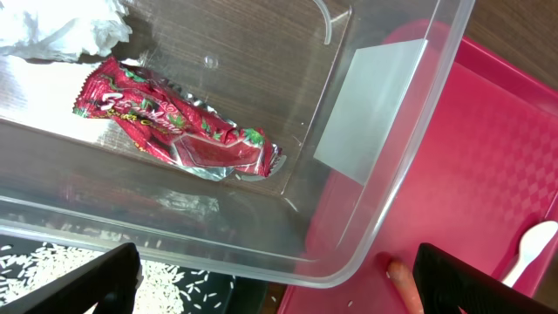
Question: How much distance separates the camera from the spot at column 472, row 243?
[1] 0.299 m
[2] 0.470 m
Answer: [1]

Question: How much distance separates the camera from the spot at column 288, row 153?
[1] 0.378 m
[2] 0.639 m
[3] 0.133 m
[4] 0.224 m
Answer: [4]

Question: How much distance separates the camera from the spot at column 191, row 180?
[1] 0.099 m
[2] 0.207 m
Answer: [2]

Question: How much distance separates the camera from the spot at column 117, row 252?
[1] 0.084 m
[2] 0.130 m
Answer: [1]

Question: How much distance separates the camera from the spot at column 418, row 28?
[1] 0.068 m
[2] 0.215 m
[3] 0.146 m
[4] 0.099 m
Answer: [3]

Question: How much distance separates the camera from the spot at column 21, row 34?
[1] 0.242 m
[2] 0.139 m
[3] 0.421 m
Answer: [2]

